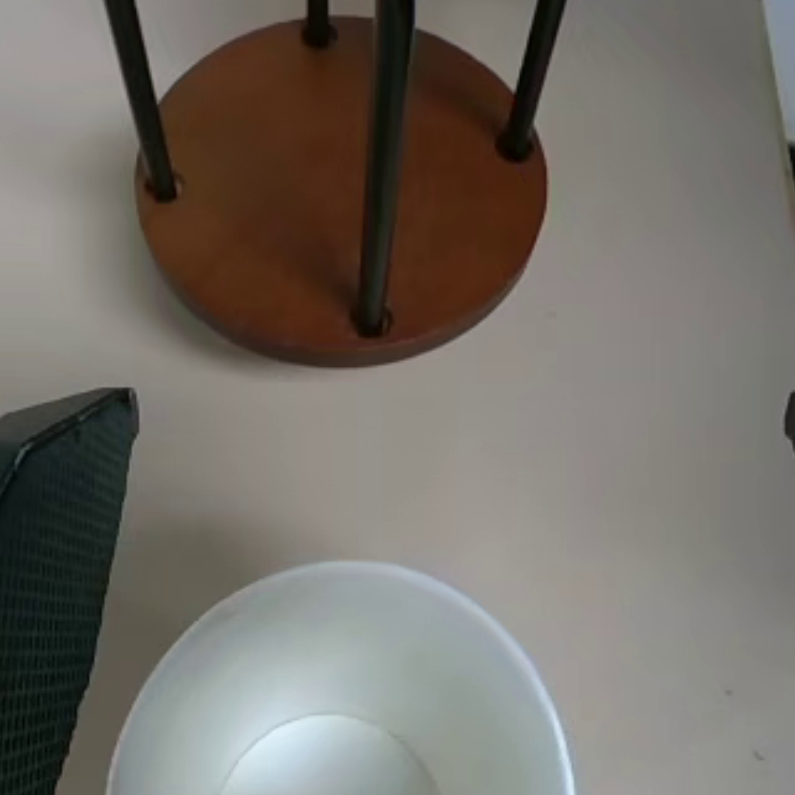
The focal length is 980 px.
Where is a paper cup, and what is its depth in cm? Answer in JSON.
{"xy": [344, 766], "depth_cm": 22.3}
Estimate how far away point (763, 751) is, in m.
0.251
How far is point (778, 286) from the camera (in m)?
0.317
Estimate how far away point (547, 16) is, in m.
0.210
